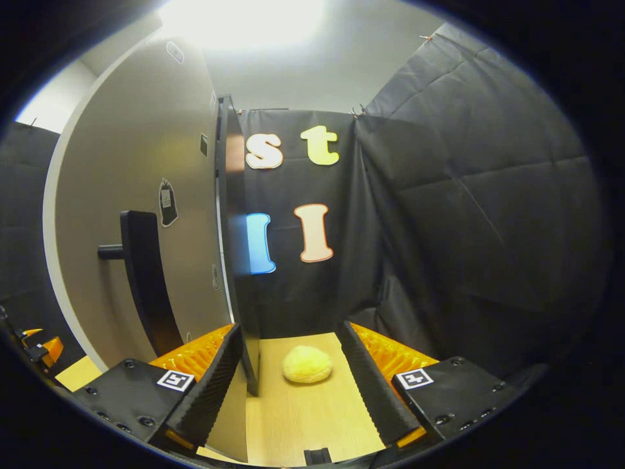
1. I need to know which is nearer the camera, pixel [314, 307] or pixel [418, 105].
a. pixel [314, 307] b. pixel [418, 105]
b. pixel [418, 105]
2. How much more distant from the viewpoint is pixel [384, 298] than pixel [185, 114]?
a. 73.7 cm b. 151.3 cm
a. 73.7 cm
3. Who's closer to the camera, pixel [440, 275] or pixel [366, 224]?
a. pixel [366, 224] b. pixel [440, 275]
b. pixel [440, 275]
